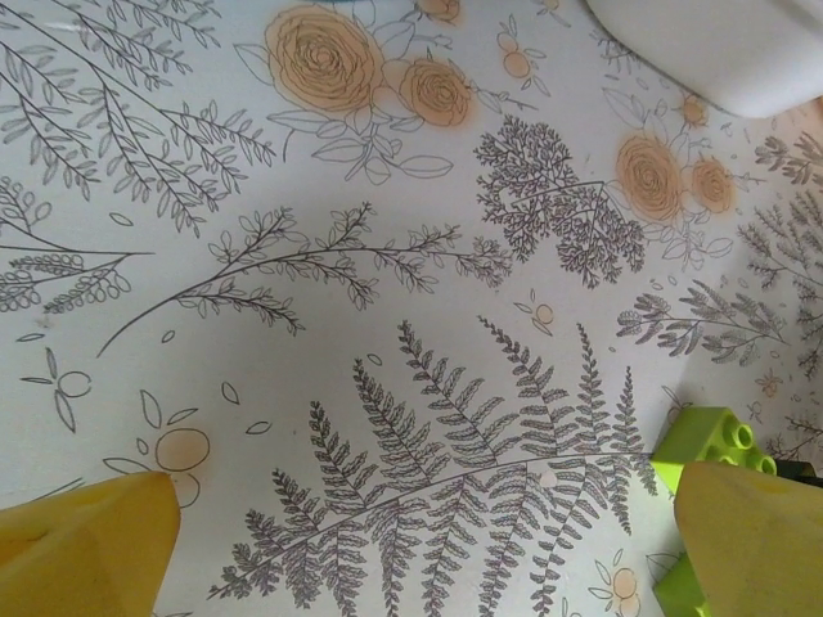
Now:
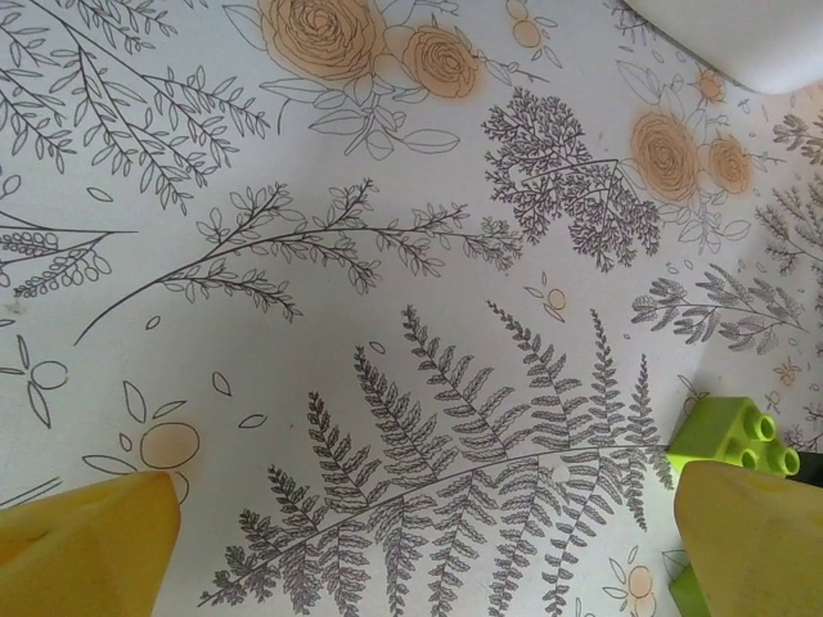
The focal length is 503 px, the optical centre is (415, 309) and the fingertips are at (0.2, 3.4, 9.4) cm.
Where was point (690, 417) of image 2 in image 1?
[674, 426]
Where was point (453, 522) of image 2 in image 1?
[445, 524]
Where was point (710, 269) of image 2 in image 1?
[693, 285]
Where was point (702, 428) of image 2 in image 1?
[684, 437]
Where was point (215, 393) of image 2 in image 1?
[224, 402]
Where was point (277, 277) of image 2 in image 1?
[282, 294]
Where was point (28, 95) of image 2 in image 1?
[59, 130]
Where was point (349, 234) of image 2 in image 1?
[348, 254]
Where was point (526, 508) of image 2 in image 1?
[515, 511]
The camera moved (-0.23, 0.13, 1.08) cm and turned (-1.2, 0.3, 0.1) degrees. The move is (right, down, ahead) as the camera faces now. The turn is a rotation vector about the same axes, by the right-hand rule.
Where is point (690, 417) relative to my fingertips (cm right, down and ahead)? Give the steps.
In image 1: (674, 426)
Lens distortion: small
Corrected for the turn = (674, 426) rotated by (1.2, -0.3, -0.1) degrees = (670, 414)
Shift in x = 670 − 690 = -20 px
Pixels from centre = 670 − 415 = 255 px
Depth = (focal length × move right − pixels from centre × move ahead) / shift = (503 × (-0.23) − 255 × 1.08) / (-20) = (-115.69 − 275.4) / (-20) = -391.09 / (-20) = 19.6 cm
Right of the camera = (x − centre x) × depth / focal length = (690 − 415) × 19.6 / 503 = 10.7 cm
Down from the camera = (y − centre y) × depth / focal length = (417 − 309) × 19.6 / 503 = 4.2 cm
From the fingertips = (right, down, depth) − fingertips = (10.7, 4.2, 19.6) − (0.2, 3.4, 9.4) = (10.5, 0.8, 10.2) cm
Would the fingertips close on that exact spot? no
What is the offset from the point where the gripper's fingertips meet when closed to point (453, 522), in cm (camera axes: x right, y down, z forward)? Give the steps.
In image 1: (445, 524)
Lens distortion: small, but the point shifts too little to triangulate reliably
Estimated depth ≈ 14.5 cm
Right of the camera = (x − centre x) × depth / focal length = (453 − 415) × 14.5 / 503 = 1.1 cm
Down from the camera = (y − centre y) × depth / focal length = (522 − 309) × 14.5 / 503 = 6.1 cm
From the fingertips = (right, down, depth) − fingertips = (1.1, 6.1, 14.5) − (0.2, 3.4, 9.4) = (0.9, 2.7, 5.1) cm
Would the fingertips close on that exact spot? no
